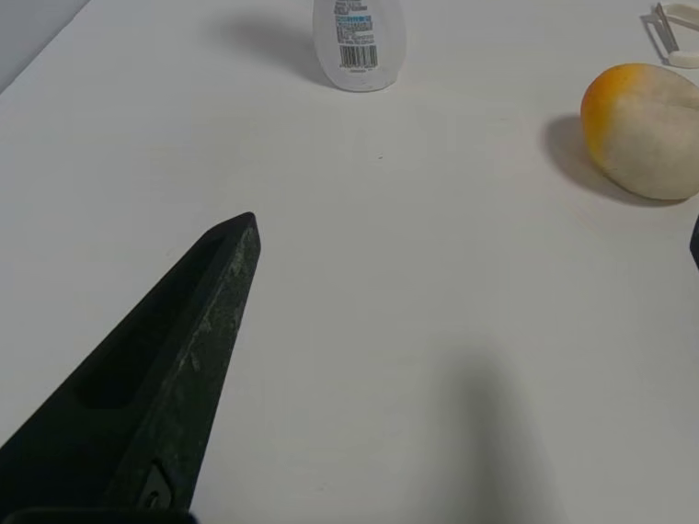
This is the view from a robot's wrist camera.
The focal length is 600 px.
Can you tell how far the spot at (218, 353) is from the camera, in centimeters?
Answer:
11.8 cm.
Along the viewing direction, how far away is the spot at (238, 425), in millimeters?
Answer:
243 mm.
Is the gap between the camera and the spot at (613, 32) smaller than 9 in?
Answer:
Nope.
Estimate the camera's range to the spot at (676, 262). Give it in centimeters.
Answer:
26.6 cm.
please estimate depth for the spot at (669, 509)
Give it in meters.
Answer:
0.197 m.
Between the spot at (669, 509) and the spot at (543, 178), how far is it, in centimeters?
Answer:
17.6 cm.
